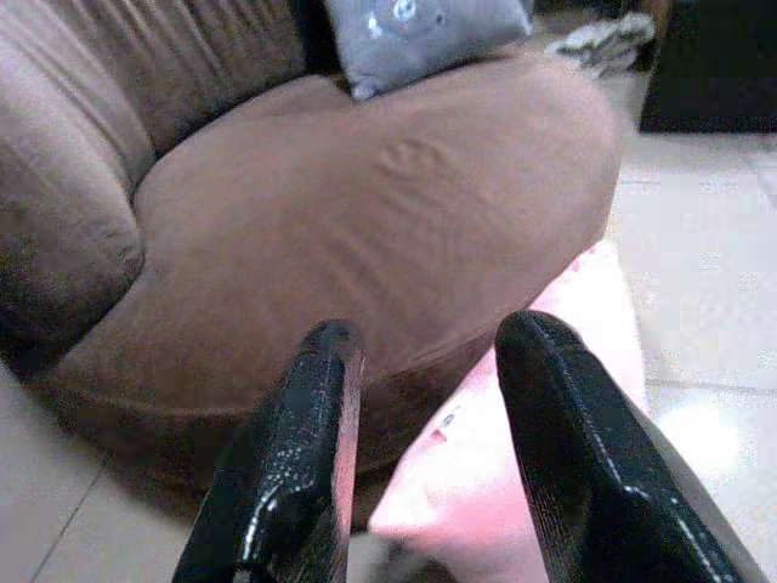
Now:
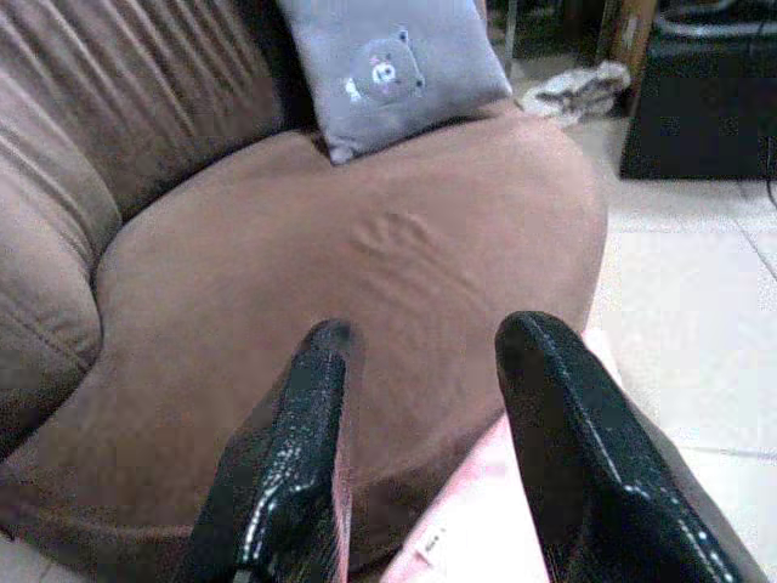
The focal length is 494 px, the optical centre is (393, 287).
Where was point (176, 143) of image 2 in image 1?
[204, 83]
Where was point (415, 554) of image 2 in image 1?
[434, 432]
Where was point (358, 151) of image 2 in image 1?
[379, 88]
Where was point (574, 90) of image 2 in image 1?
[596, 43]
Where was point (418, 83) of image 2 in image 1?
[438, 18]
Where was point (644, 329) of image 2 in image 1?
[657, 275]
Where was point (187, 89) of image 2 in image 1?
[213, 29]
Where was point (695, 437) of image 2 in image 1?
[702, 374]
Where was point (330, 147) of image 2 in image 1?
[352, 85]
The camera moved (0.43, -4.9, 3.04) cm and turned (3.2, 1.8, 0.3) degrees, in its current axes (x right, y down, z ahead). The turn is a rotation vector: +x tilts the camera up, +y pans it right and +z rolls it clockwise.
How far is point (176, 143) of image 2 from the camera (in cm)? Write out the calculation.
Same point in image 1: (204, 83)
Lens distortion: small
Corrected for the turn = (204, 83) rotated by (-3.2, -1.8, -0.3) degrees = (189, 113)
Shift in y = 113 - 143 = -30 px
Pixels from centre = 113 - 287 = -174 px
Depth = (focal length * move down - pixels from centre * move ahead) / shift = (494 * (-4.9) - (-174) * 3.04) / (-30) = (-2420.6 - (-528.96)) / (-30) = -1891.64 / (-30) = 63.1 cm
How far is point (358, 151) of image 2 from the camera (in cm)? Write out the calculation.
Same point in image 1: (379, 88)
Lens distortion: small
Corrected for the turn = (379, 88) rotated by (-3.2, -1.8, -0.3) degrees = (363, 119)
Shift in y = 119 - 151 = -32 px
Pixels from centre = 119 - 287 = -168 px
Depth = (focal length * move down - pixels from centre * move ahead) / shift = (494 * (-4.9) - (-168) * 3.04) / (-32) = (-2420.6 - (-510.72)) / (-32) = -1909.88 / (-32) = 59.7 cm
